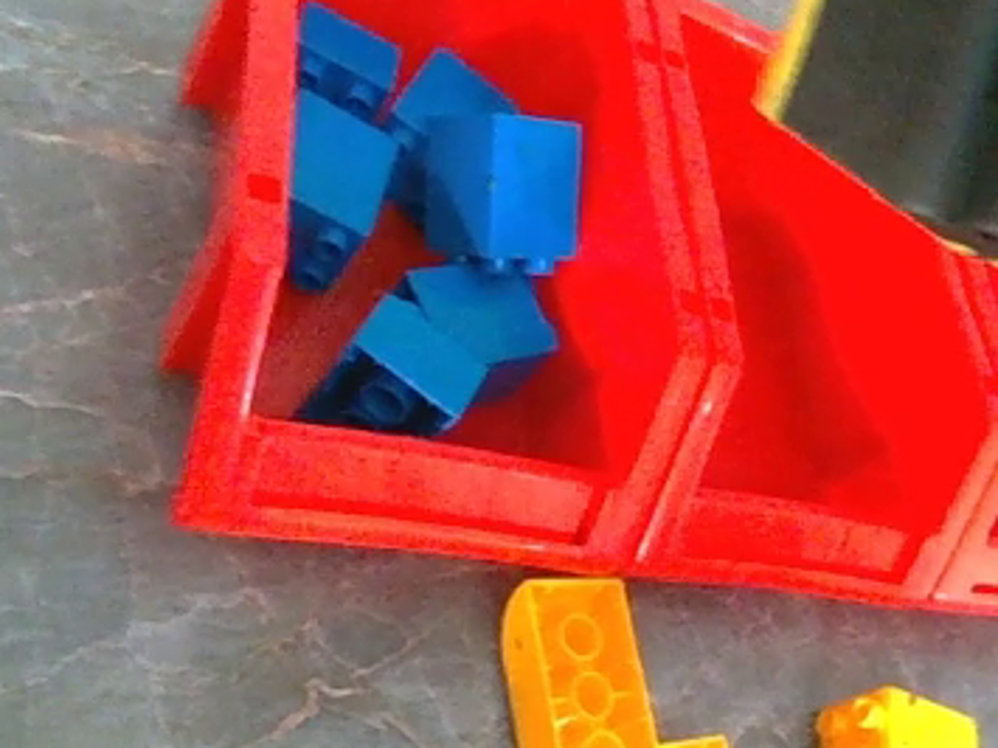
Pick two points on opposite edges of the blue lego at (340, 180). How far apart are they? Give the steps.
Real size ≈ 4.8 cm
Opposite edges: (332, 281), (347, 110)
Size in pixels = √((347 − 332)² + (281 − 110)²) = 172 px
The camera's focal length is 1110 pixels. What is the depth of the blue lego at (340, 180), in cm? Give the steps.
Distance = focal length × real size / size in pixels = 1110 × 4.8 / 172 = 31.0 cm
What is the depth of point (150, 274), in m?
0.30
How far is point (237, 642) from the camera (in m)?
0.27
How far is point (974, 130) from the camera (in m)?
0.16
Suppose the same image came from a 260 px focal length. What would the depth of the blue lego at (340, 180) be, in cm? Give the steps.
Distance = focal length × real size / size in pixels = 260 × 4.8 / 172 = 7.3 cm
